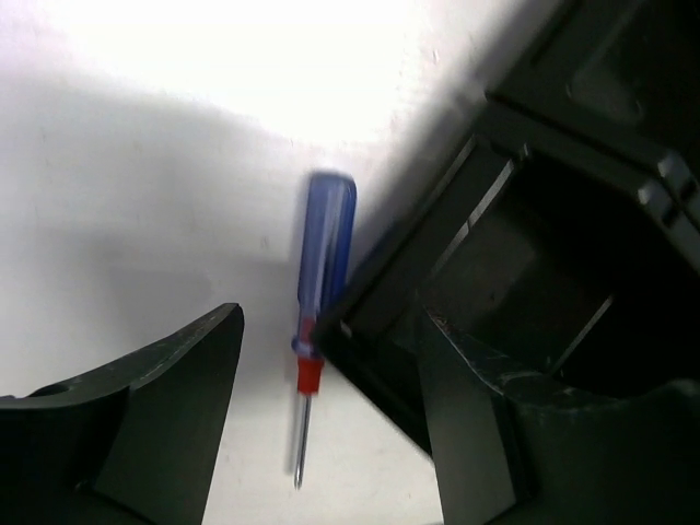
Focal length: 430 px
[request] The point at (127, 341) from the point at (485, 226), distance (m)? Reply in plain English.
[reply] Straight-line distance, the point at (127, 341) to the point at (485, 226): 0.174 m.
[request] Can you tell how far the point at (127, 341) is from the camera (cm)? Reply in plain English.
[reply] The camera sees the point at (127, 341) at a depth of 18.3 cm.
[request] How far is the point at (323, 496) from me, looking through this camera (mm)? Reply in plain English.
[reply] The point at (323, 496) appears at a camera distance of 248 mm.
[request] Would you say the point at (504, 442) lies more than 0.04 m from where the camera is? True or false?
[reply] true
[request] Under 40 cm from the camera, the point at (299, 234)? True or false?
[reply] true
